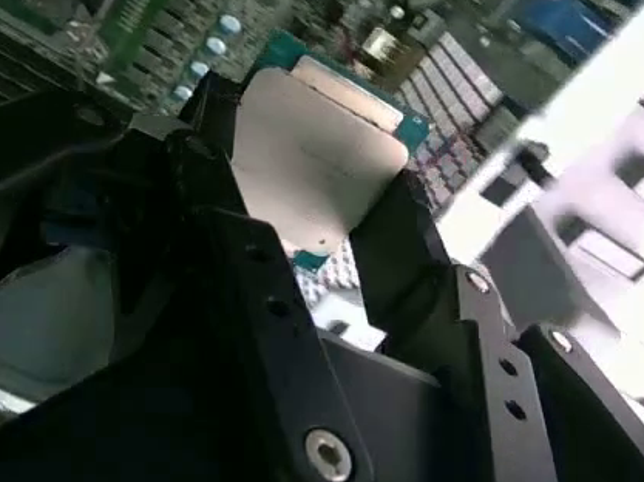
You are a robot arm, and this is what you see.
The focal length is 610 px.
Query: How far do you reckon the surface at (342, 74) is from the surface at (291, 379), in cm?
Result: 8.7 cm.
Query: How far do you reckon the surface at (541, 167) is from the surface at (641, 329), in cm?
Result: 32.8 cm.
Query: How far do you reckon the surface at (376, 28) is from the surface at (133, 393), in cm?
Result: 23.7 cm.
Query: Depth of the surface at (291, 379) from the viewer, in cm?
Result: 7.2 cm.
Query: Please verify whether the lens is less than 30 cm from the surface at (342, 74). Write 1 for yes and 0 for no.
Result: 1
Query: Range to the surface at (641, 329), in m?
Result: 0.434 m.
